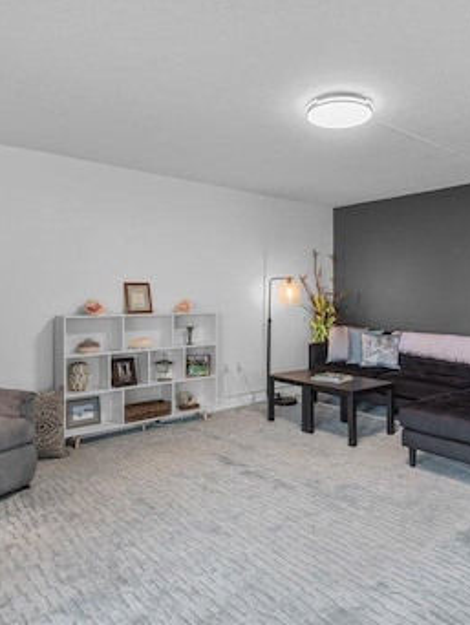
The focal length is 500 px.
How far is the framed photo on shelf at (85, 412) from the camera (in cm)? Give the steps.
Opposite edges: (65, 412), (100, 412)
Physical span: about 31.2 cm
Span in pixels = 100 - 65 = 35 px
Distance from the camera = focal length * physical span / span in pixels = 500 * 31.2 / 35 = 445.7 cm
